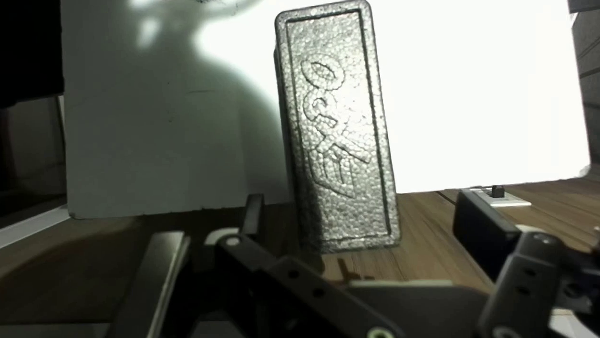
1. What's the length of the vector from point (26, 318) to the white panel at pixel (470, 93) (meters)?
0.521 m
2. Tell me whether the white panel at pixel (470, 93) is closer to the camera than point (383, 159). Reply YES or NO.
NO
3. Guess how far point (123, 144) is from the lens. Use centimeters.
22.0 cm
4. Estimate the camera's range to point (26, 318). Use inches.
16.3 in
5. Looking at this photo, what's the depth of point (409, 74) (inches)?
7.8 in
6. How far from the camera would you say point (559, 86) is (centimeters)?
18.3 cm
